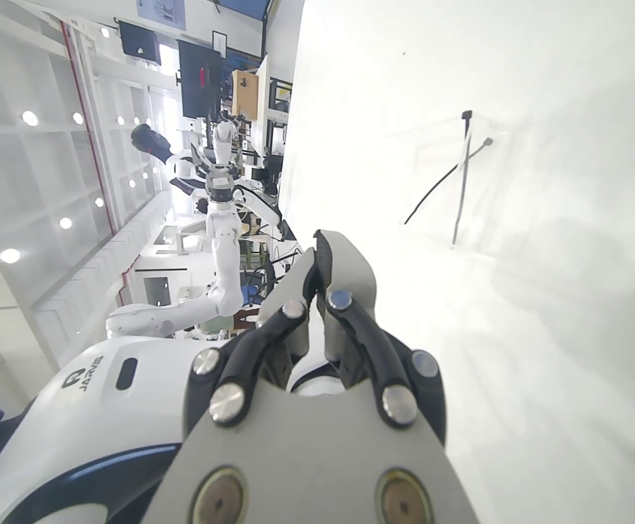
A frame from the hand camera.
The distance between the lens and the spot at pixel (x=133, y=339) is 20.0 inches.
From where the picture was taken, the spot at pixel (x=566, y=275) is about 4.9 inches away.
The spot at pixel (x=477, y=231) lies at roughly 6.8 inches from the camera.
The spot at pixel (x=566, y=275) and the spot at pixel (x=384, y=289) are 6.8 inches apart.
Of the spot at pixel (x=378, y=382) and the spot at pixel (x=415, y=43), the more remote from the camera is the spot at pixel (x=415, y=43).
In the comparison between the spot at pixel (x=572, y=152) and the spot at pixel (x=384, y=289), the closer to the camera is the spot at pixel (x=572, y=152).
The distance from the spot at pixel (x=378, y=382) to the spot at pixel (x=477, y=231) is 6.2 inches.
